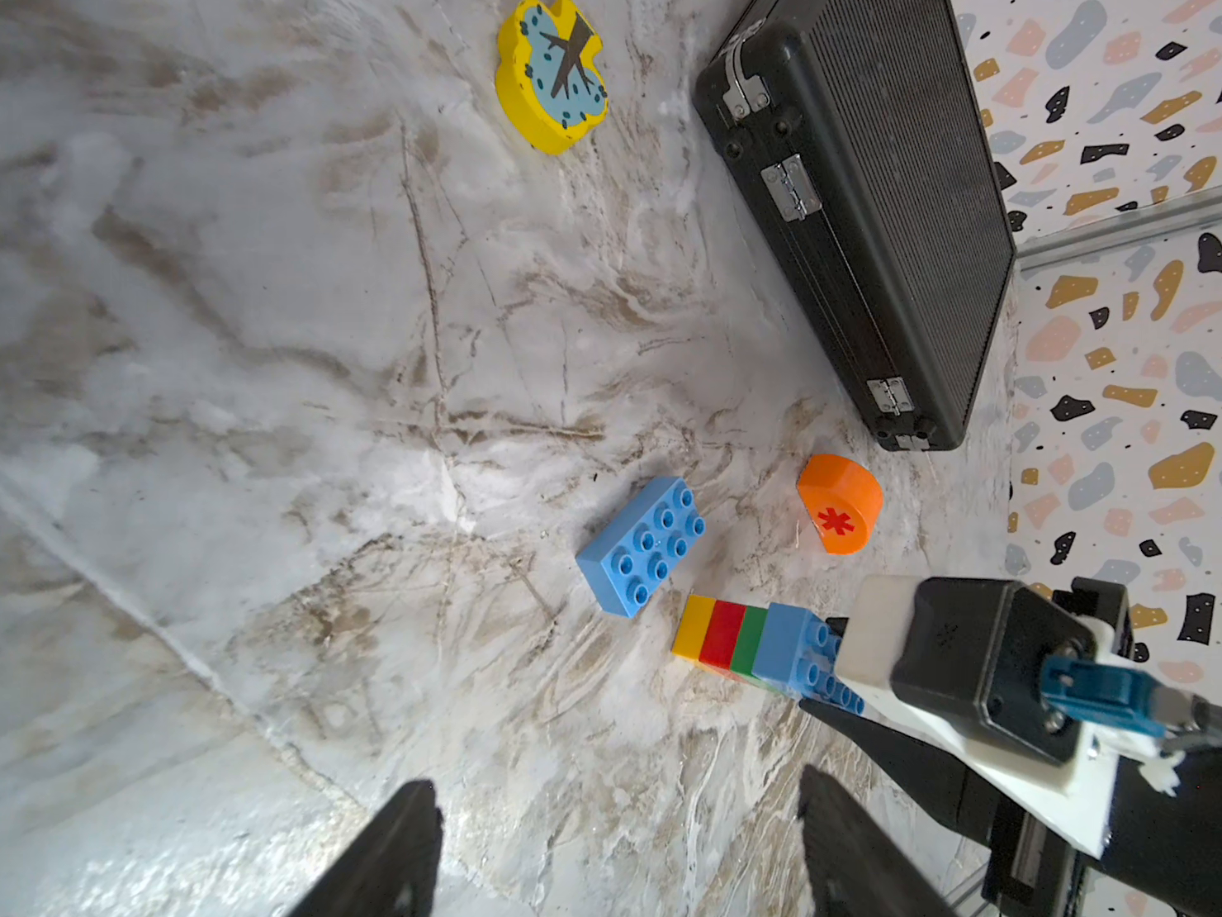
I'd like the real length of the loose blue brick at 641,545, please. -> 6.6 centimetres, roughly.
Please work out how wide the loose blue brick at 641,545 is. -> I'd say 3.5 centimetres.
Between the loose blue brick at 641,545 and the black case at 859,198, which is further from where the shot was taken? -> The black case sits farther back.
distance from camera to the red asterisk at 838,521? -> Around 37.9 centimetres.
